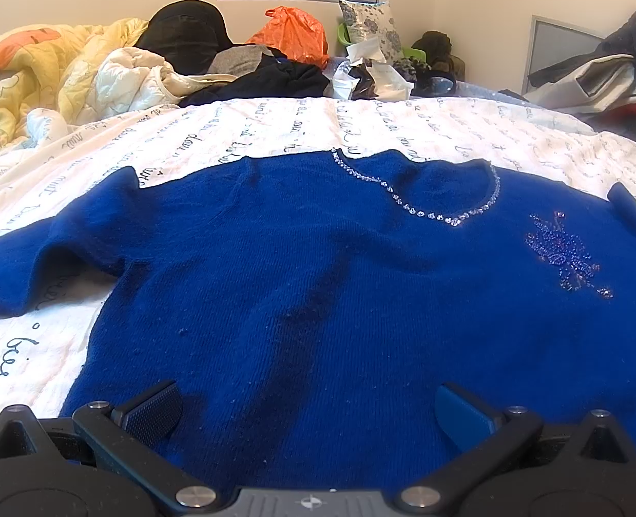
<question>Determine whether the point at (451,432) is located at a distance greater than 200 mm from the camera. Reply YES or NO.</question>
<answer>NO.</answer>
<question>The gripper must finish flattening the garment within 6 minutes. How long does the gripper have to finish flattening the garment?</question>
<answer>6 minutes</answer>
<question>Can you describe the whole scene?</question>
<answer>A blue knitted top with a beaded neckline is spread out on a bed with a white printed sheet. Two dark gripper jaws reach in from the bottom edge. Behind it are yellow and cream bedding, an orange plastic bag, a patterned cushion and piles of dark cloth against a pale wall.</answer>
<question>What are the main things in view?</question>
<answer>Garment, bed, gripper, bedding, bags, piled clothes</answer>
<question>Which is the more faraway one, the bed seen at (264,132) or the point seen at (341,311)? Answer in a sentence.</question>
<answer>I think the bed.</answer>
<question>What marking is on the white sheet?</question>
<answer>Dark cursive-style writing</answer>
